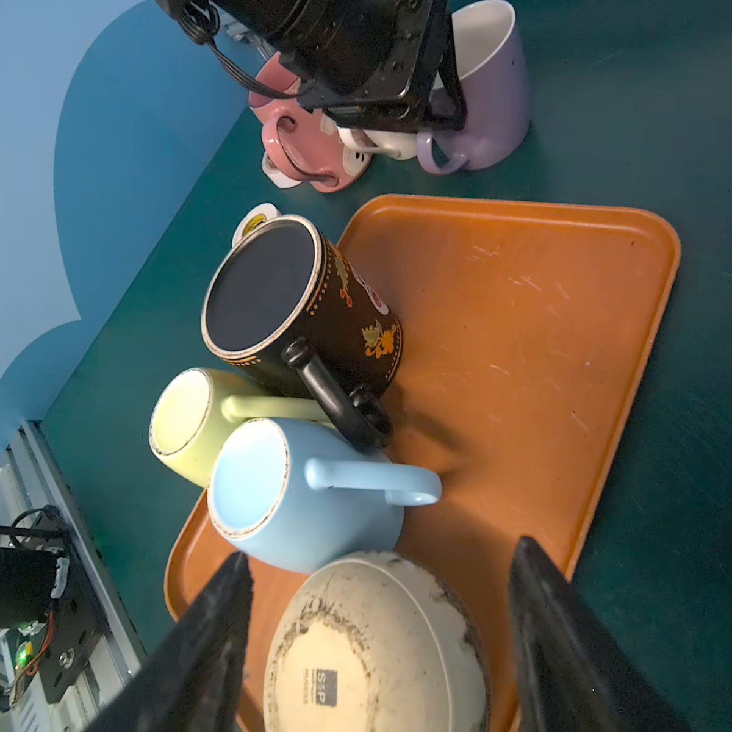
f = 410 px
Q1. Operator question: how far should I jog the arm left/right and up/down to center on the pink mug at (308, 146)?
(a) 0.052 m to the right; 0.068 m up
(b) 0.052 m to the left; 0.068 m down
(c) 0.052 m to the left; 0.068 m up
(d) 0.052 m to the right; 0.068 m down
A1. (c) 0.052 m to the left; 0.068 m up

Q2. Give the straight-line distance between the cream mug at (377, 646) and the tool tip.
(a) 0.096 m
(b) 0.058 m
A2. (a) 0.096 m

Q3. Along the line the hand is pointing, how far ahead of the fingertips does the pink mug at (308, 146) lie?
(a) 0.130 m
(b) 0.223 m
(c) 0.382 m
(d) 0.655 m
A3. (c) 0.382 m

